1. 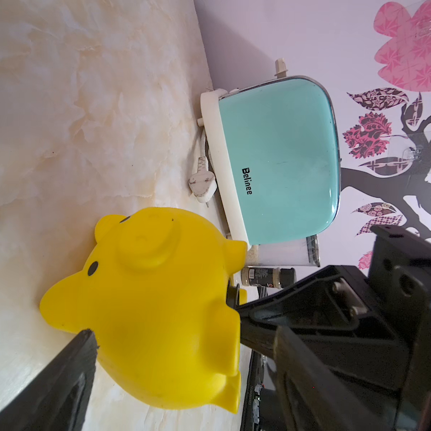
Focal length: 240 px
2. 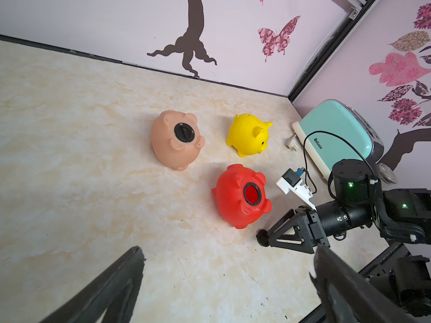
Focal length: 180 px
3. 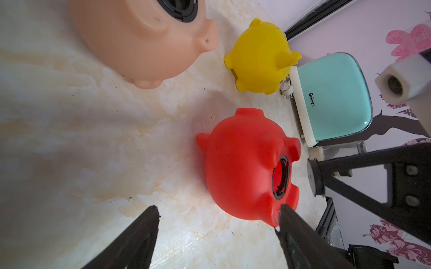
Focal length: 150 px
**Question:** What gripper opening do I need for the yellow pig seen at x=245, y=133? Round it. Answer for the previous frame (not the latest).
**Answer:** 4 in

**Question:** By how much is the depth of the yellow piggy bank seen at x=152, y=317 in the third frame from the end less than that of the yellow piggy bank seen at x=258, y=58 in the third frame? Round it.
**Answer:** 5 in

